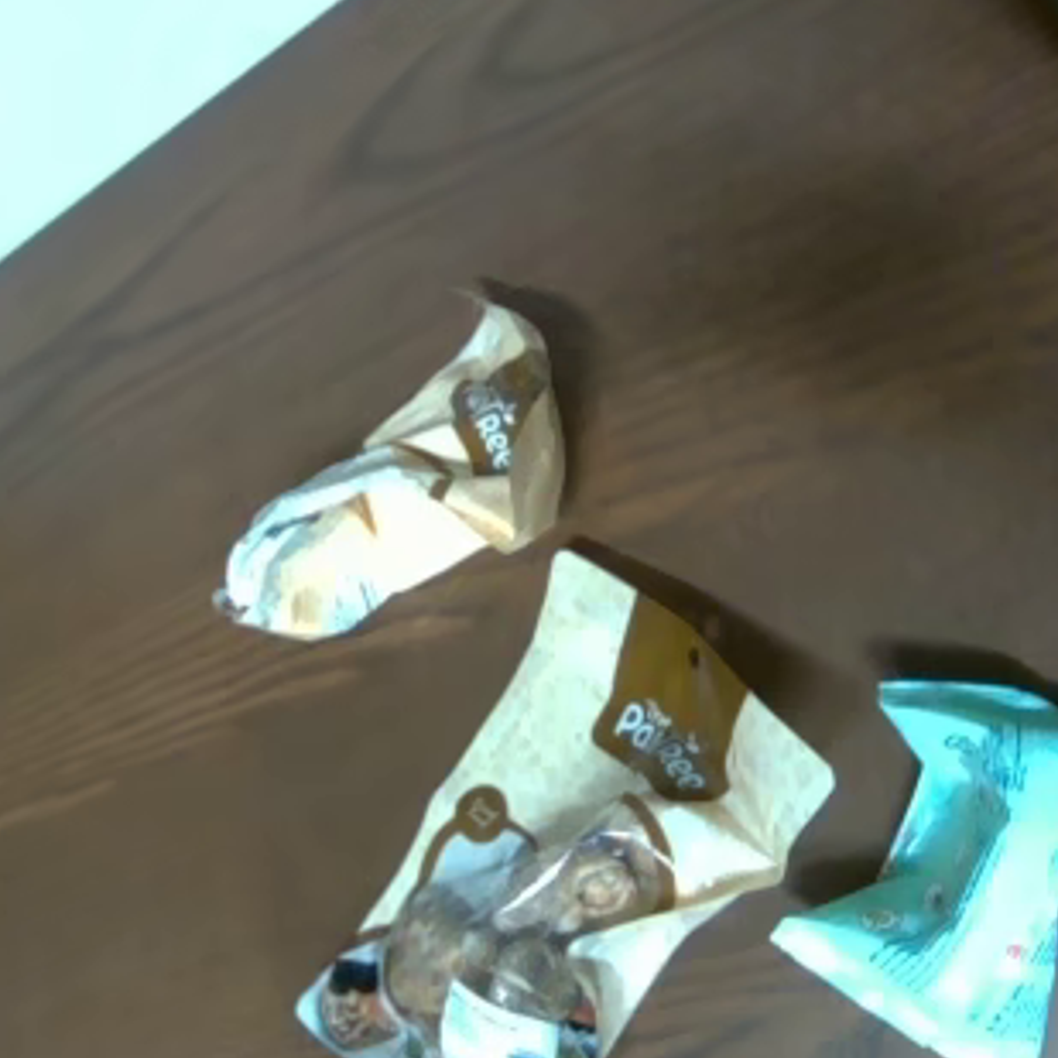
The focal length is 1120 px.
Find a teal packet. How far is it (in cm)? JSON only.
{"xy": [977, 878], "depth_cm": 32.9}
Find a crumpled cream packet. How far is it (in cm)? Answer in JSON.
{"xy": [374, 532], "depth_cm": 48.3}
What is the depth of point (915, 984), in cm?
33.4
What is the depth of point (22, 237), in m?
0.689
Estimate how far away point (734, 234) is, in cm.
45.4
